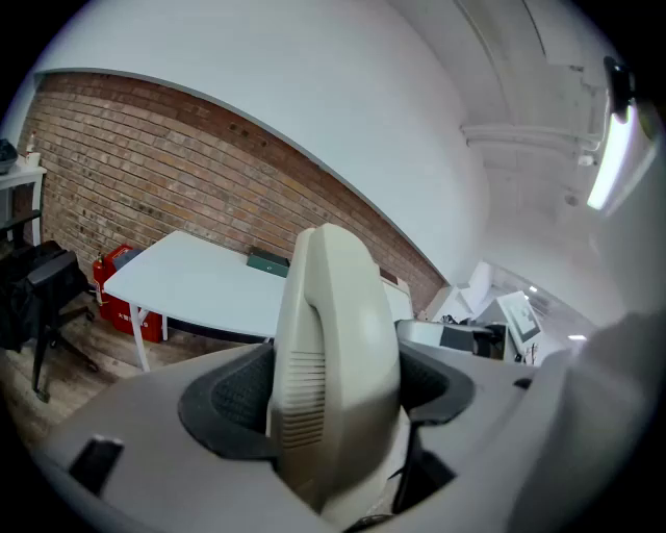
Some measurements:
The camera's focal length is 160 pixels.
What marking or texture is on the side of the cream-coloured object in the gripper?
It has a row of parallel ridges or slots on its side.

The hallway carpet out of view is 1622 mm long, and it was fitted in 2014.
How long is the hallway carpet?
1622 mm

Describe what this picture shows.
A wide-angle view from a gripper shows a cream-coloured plastic-looking object between its dark jaws, with a white table, a black chair and a wall behind.

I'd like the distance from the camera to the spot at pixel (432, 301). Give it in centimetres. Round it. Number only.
256

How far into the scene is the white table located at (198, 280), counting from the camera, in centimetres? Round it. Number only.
49

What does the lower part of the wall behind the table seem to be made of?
It seems to be made of brick.

